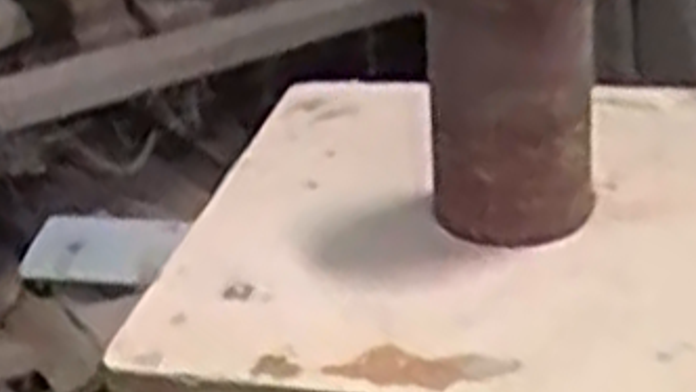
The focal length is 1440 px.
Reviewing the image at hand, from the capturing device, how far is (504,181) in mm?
403

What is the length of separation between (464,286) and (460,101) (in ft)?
0.165

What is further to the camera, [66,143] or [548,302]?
[66,143]

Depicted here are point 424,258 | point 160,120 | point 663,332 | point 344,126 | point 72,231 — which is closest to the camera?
point 663,332

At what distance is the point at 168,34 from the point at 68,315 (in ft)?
0.957

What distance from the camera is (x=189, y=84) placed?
1.420 metres

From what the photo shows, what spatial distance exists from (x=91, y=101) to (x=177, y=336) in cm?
100.0

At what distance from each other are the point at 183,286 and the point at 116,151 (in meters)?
0.995

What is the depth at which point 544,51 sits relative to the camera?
0.379 meters

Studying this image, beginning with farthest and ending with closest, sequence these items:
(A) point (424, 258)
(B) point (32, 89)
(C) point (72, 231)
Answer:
(B) point (32, 89), (C) point (72, 231), (A) point (424, 258)

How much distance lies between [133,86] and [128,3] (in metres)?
0.086

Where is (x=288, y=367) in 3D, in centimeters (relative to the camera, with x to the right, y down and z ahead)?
(-1.5, 4.4, 36.7)

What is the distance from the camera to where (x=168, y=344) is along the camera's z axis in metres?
0.384

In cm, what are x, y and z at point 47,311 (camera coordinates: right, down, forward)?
(-29.6, 11.3, 140.5)

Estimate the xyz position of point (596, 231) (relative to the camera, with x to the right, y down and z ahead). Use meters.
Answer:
(0.070, 0.010, 0.411)

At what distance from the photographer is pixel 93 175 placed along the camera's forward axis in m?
1.363

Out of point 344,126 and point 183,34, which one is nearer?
point 344,126

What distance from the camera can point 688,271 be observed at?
39.5cm

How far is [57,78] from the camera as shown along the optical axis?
1.343 metres

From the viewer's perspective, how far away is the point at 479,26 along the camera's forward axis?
378 millimetres

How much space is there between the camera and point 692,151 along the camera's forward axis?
44.9cm

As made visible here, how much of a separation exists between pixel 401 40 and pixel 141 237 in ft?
1.847
